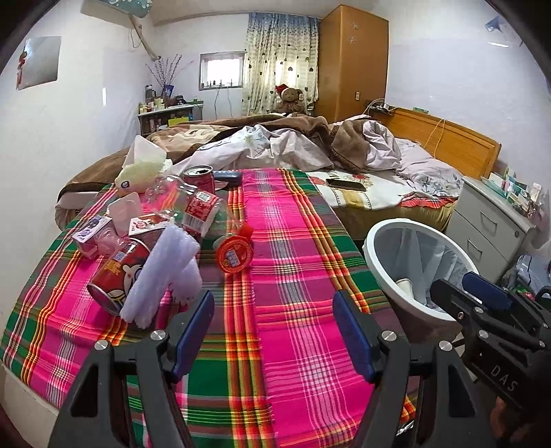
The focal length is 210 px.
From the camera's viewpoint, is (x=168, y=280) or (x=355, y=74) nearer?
(x=168, y=280)

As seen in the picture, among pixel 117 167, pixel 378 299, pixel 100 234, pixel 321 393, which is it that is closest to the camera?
pixel 321 393

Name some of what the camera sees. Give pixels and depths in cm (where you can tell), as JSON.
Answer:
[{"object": "red lid", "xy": [236, 257], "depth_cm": 24.6}, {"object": "tipped can", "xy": [117, 276], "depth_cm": 17.6}, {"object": "clear bottle", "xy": [203, 210]}, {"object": "plaid cloth", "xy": [292, 276], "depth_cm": 25.4}]

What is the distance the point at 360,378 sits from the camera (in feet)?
0.486

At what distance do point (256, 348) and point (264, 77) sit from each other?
280.9cm

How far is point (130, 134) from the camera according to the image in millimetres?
1743

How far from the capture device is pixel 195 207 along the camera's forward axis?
252 millimetres

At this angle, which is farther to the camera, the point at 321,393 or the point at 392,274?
the point at 392,274

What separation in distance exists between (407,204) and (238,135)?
726 millimetres

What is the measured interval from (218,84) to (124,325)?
2905 millimetres

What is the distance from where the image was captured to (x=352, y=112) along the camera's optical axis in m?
1.735

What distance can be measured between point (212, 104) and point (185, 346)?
292.1cm

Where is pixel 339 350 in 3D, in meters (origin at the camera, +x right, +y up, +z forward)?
(0.063, -0.107, 0.174)

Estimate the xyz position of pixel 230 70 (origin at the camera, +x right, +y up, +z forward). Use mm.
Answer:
(-545, 2145, 2055)

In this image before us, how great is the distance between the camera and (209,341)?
17.7 cm

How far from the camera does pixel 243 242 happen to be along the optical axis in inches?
9.74

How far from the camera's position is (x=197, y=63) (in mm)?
1888

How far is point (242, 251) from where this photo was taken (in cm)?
24.9
